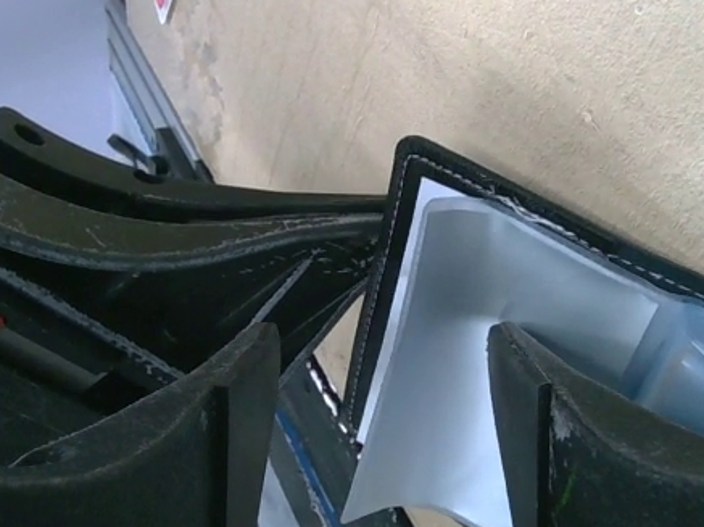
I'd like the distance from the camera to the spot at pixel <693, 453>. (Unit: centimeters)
7.0 cm
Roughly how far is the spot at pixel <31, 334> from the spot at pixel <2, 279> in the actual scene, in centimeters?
1.5 cm
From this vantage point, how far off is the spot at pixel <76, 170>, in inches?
6.8 in
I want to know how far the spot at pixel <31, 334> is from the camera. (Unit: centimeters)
15.0 cm
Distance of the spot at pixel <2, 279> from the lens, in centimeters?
14.3 cm
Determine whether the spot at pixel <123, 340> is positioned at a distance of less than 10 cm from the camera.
no
